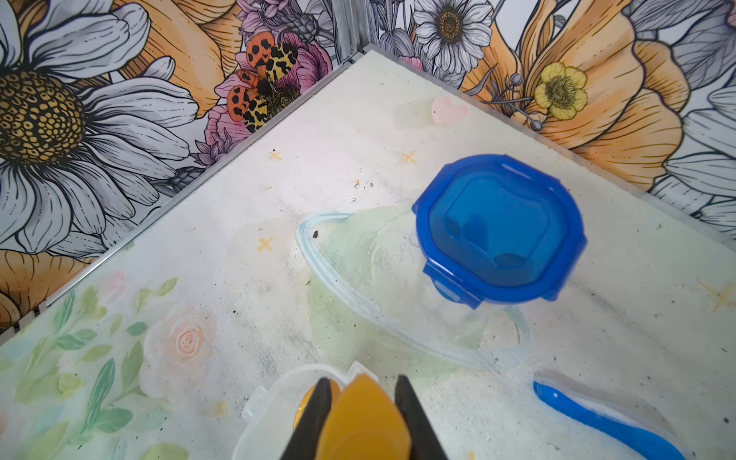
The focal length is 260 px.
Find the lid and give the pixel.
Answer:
(500,227)

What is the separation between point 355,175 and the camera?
34.5 cm

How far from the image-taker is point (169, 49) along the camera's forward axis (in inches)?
12.55

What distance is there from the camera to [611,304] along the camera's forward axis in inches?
9.69

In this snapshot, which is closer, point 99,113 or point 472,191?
point 472,191

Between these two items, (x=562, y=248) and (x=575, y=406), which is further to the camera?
(x=575, y=406)

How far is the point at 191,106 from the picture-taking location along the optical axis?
1.207 ft

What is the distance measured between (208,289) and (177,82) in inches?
10.21

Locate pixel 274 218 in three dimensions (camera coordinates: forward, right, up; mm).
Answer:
(338, -113, 27)

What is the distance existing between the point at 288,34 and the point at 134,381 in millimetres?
476

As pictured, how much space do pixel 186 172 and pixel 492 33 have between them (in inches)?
18.47

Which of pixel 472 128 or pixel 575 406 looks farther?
pixel 472 128

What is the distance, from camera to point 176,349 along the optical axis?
29.1 centimetres

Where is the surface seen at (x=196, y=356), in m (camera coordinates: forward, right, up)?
(0.285, -0.181, -0.120)

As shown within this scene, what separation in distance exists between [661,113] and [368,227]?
12.07 inches

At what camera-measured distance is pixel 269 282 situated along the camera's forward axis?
0.305m

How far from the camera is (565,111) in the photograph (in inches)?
12.15

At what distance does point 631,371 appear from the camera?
224mm
